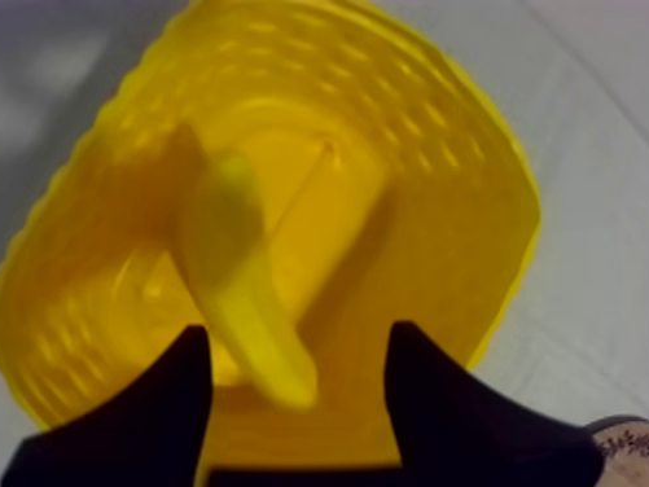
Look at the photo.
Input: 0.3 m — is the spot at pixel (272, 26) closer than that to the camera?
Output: Yes.
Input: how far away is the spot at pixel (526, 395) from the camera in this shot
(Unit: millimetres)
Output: The distance between the lens and the spot at pixel (526, 395) is 350 mm.
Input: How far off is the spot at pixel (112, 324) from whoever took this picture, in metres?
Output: The range from the camera to the spot at pixel (112, 324) is 0.244 m.
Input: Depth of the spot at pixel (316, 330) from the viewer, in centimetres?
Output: From the viewpoint of this photo, the spot at pixel (316, 330) is 29.1 cm away.
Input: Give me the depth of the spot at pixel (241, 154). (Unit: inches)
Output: Along the camera's viewing axis, the spot at pixel (241, 154) is 11.1 in out.
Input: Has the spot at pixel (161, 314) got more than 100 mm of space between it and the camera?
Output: Yes.
